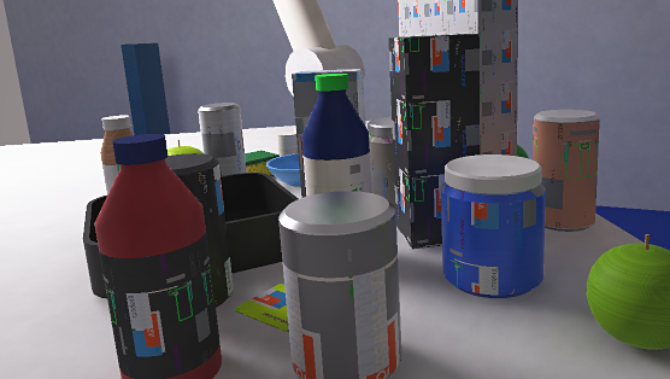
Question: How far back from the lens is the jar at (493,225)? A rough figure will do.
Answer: Approx. 41 cm.

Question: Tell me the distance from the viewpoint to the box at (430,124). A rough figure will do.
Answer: Approx. 51 cm.

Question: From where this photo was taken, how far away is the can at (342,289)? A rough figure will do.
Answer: Approx. 32 cm.

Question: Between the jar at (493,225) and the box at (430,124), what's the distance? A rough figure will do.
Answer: Approx. 14 cm.

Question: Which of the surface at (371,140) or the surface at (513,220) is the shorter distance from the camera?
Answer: The surface at (513,220).

